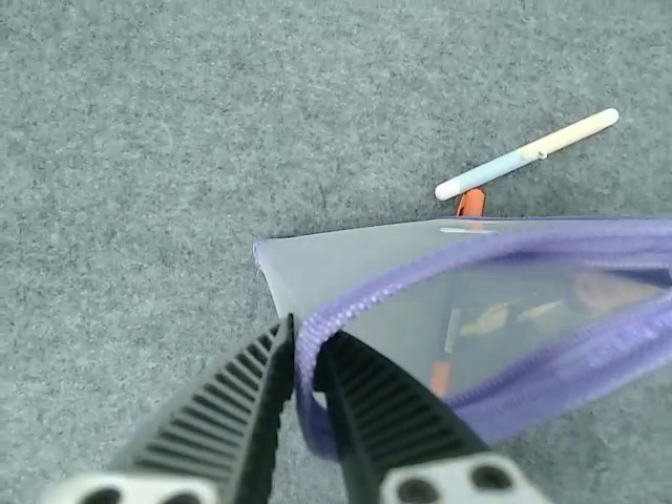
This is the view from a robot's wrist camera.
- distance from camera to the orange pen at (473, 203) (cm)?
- I'd estimate 31.1 cm.
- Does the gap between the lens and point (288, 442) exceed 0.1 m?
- Yes
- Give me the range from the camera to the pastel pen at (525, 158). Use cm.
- I'd say 31.8 cm.
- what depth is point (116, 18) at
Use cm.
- That's 34.2 cm.
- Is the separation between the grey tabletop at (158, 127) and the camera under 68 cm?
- Yes
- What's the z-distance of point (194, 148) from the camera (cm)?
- Point (194, 148) sits about 32.3 cm away.
